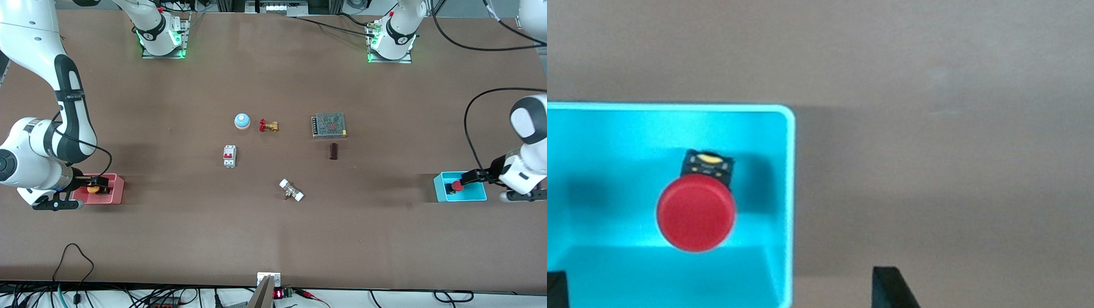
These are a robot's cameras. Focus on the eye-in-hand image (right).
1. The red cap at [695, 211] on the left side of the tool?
Yes
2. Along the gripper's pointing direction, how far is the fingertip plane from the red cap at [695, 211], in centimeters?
Something like 7.9 cm.
